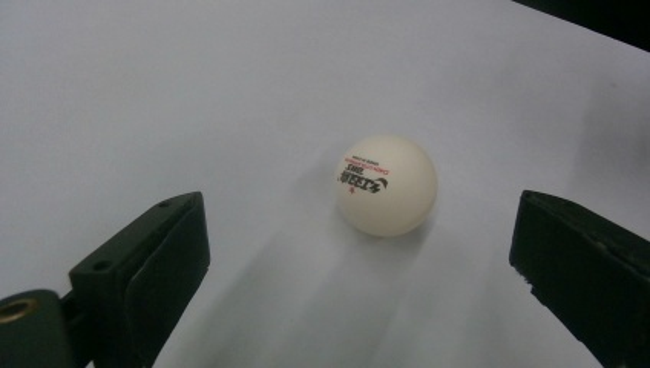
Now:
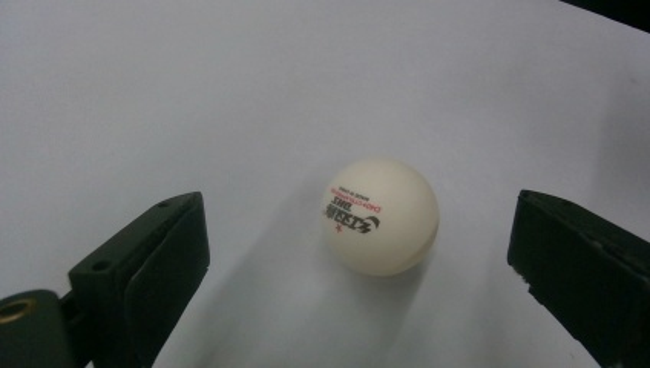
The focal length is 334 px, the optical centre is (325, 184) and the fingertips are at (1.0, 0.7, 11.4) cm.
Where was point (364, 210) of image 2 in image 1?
[374, 173]
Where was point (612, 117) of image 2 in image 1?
[593, 116]
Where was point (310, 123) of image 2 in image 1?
[320, 113]
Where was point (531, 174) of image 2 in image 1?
[519, 162]
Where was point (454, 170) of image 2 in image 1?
[451, 156]
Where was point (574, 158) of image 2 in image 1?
[558, 151]
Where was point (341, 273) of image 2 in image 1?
[351, 238]
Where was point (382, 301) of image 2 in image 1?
[388, 262]
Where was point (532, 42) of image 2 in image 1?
[521, 47]
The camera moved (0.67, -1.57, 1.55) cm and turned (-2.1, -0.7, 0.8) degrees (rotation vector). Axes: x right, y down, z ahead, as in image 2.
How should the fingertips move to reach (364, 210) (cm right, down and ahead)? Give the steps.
In image 1: (374, 173)
Lens distortion: small
Corrected for the turn = (374, 173) rotated by (2.1, 0.7, -0.8) degrees = (378, 160)
Shift in y = 160 − 210 = -50 px
Pixels from centre = 160 − 184 = -24 px
Depth = (focal length × move down − pixels from centre × move ahead) ÷ shift = (334 × (-1.57) − (-24) × 1.55) ÷ (-50) = (-524.38 − (-37.2)) ÷ (-50) = -487.18 ÷ (-50) = 9.7 cm
Right of the camera = (x − centre x) × depth ÷ focal length = (364 − 325) × 9.7 ÷ 334 = 1.1 cm
Down from the camera = (y − centre y) × depth ÷ focal length = (210 − 184) × 9.7 ÷ 334 = 0.8 cm
From the fingertips = (right, down, depth) − fingertips = (1.1, 0.8, 9.7) − (1.0, 0.7, 11.4) = (0.1, 0.1, -1.7) cm
Is that point where the fingertips would close? yes
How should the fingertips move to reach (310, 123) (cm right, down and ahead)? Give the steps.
In image 1: (320, 113)
Lens distortion: small
Corrected for the turn = (320, 113) rotated by (2.1, 0.7, -0.8) degrees = (323, 100)
Shift in y = 100 − 123 = -23 px
Pixels from centre = 100 − 184 = -84 px
Depth = (focal length × move down − pixels from centre × move ahead) ÷ shift = (334 × (-1.57) − (-84) × 1.55) ÷ (-23) = (-524.38 − (-130.2)) ÷ (-23) = -394.18 ÷ (-23) = 17.1 cm
Right of the camera = (x − centre x) × depth ÷ focal length = (310 − 325) × 17.1 ÷ 334 = -0.8 cm
Down from the camera = (y − centre y) × depth ÷ focal length = (123 − 184) × 17.1 ÷ 334 = -3.1 cm
From the fingertips = (right, down, depth) − fingertips = (-0.8, -3.1, 17.1) − (1.0, 0.7, 11.4) = (-1.8, -3.8, 5.7) cm
Is that point where the fingertips would close? no
